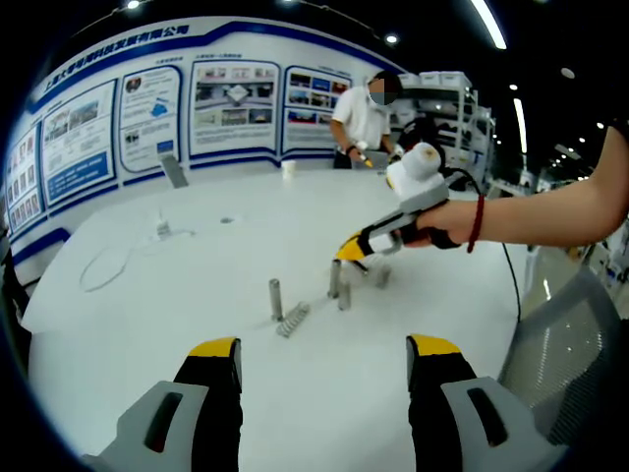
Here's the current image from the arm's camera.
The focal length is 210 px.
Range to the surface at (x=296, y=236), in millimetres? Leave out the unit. 442
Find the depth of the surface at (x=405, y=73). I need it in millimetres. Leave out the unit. 2573
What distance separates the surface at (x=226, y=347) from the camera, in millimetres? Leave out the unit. 89
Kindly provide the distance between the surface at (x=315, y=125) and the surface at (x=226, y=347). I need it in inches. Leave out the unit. 104
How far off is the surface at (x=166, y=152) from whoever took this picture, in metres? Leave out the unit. 1.49
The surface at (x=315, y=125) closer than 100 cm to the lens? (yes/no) no
